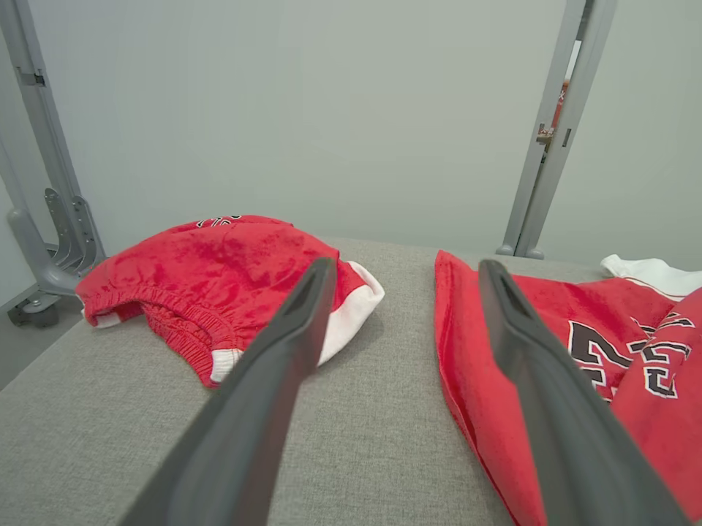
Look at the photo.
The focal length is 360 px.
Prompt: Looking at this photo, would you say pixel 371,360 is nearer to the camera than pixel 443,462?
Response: nope

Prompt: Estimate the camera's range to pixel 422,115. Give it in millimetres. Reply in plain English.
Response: About 651 mm.

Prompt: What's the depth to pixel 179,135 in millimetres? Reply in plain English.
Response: About 760 mm.

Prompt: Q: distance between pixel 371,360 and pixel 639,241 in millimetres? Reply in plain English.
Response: Looks like 736 mm.

